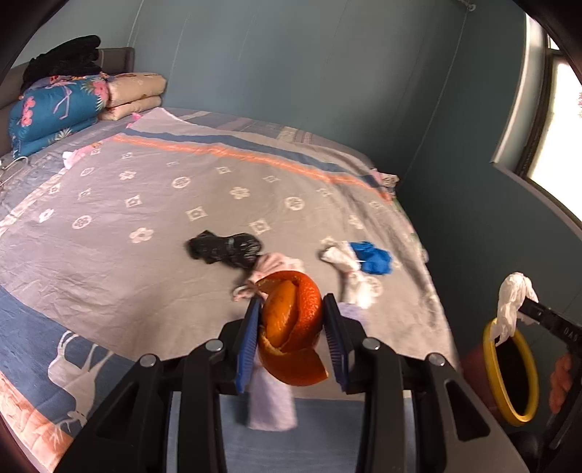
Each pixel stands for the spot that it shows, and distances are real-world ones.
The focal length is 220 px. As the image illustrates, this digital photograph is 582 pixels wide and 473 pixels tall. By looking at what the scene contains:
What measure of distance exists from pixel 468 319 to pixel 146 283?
0.996 meters

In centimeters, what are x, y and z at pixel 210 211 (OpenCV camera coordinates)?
(-16.8, -7.5, 44.5)

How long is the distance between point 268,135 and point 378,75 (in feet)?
3.076

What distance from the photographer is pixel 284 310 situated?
115 mm

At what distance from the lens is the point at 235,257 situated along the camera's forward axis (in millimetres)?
342

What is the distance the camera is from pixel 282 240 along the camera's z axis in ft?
1.444

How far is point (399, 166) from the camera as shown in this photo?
1517 millimetres

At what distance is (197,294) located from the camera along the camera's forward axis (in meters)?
0.299

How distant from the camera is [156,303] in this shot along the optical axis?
264mm

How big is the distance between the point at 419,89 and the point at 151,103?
2.030 m

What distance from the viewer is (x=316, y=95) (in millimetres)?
1313

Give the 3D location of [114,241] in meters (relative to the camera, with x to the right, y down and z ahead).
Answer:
(-0.319, -0.010, 0.311)

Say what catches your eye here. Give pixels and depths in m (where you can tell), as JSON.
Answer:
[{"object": "white wad", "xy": [338, 256], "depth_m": 0.419}, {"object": "pink mask", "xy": [276, 266]}, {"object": "black bag", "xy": [226, 249], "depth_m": 0.344}]

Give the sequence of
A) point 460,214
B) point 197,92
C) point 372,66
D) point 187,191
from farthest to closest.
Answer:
1. point 197,92
2. point 372,66
3. point 460,214
4. point 187,191

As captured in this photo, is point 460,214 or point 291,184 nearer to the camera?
point 291,184

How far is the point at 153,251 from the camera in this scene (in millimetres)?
329

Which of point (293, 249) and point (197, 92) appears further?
point (197, 92)

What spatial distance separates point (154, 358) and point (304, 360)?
0.232 feet
